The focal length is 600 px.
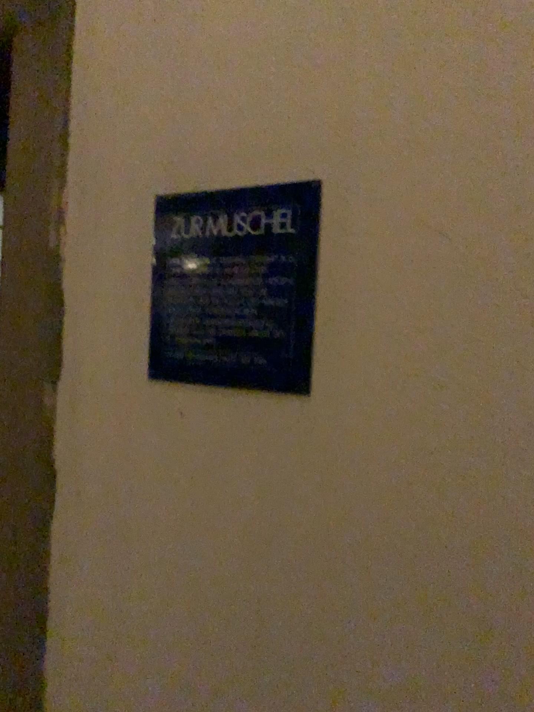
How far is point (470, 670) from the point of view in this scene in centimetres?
67

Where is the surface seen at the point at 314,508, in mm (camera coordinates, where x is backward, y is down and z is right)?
(-771, 207, 62)

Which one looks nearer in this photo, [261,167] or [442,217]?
[442,217]

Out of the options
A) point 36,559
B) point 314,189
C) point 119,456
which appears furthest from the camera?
point 36,559

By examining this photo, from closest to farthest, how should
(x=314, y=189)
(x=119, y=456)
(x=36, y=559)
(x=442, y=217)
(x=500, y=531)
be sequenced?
1. (x=500, y=531)
2. (x=442, y=217)
3. (x=314, y=189)
4. (x=119, y=456)
5. (x=36, y=559)

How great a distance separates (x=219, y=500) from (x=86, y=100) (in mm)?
685

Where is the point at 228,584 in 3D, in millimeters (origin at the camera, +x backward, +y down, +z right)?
(-834, 328, -53)

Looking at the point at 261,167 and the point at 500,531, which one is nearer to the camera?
the point at 500,531

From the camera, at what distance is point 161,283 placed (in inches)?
35.6

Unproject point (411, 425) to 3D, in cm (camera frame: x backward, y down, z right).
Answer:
(-71, 9, 17)

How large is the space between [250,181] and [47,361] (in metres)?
0.48

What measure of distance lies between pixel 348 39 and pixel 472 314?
15.1 inches

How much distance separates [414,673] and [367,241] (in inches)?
20.2

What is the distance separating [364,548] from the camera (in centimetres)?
73

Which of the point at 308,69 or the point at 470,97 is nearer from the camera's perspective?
the point at 470,97

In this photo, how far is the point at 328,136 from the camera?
769mm

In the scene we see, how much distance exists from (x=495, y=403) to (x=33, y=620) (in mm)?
897

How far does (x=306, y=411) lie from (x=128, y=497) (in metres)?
0.35

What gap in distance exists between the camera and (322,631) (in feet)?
2.51

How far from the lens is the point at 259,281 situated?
815 mm

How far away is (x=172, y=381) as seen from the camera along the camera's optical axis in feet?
2.93

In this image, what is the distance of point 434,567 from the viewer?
690mm

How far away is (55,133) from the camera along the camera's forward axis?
3.48ft
